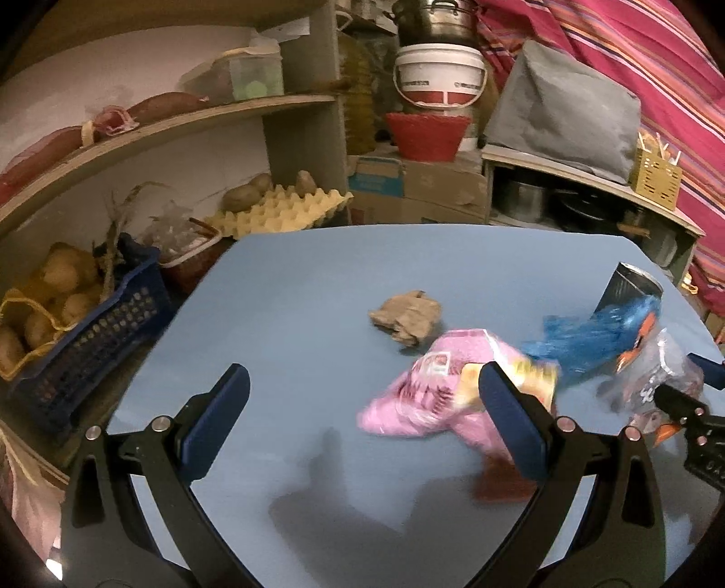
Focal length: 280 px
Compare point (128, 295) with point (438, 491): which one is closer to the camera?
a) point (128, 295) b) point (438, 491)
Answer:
b
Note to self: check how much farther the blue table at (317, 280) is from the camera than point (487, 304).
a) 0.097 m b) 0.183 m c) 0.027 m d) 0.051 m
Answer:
d
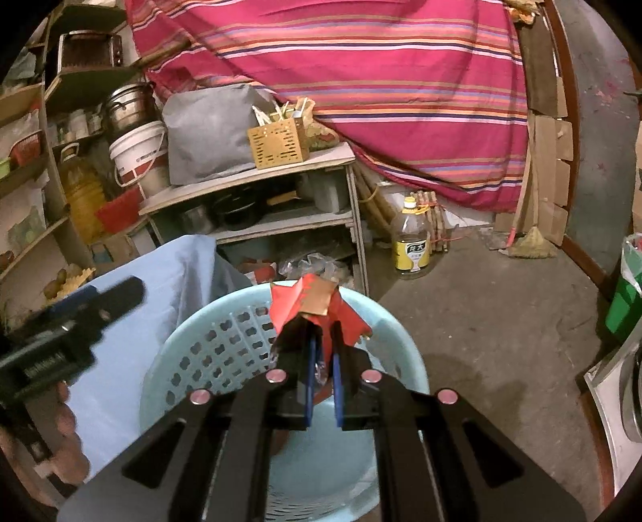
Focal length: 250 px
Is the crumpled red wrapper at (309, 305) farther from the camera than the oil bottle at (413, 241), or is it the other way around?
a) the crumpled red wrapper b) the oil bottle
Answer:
b
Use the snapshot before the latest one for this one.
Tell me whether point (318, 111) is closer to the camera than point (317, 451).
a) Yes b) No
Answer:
b
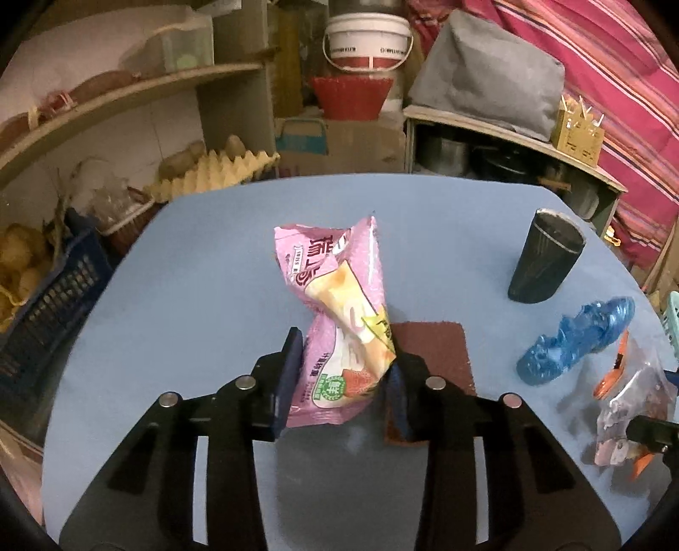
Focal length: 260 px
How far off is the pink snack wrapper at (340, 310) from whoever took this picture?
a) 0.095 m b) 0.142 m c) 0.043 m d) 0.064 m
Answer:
a
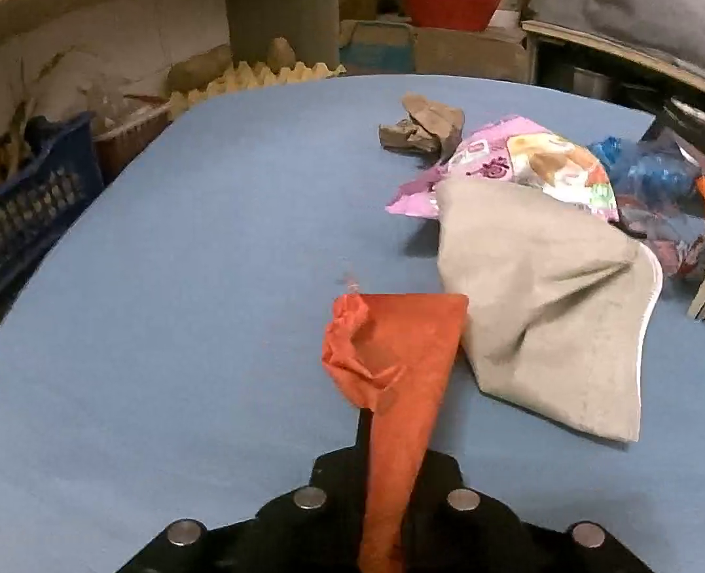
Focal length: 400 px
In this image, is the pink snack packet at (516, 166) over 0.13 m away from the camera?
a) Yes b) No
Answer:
a
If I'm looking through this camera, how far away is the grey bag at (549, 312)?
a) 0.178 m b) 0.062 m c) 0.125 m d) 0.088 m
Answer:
c
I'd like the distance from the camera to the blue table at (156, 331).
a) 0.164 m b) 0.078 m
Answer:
a
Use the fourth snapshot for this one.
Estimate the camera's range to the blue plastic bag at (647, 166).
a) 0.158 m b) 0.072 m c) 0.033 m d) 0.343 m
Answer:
a
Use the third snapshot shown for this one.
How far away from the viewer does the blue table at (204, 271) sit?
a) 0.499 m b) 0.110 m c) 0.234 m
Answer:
c
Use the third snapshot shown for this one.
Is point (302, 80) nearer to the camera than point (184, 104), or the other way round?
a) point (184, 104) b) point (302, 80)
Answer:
a
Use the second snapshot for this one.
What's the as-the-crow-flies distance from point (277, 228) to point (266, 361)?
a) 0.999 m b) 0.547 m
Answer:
b
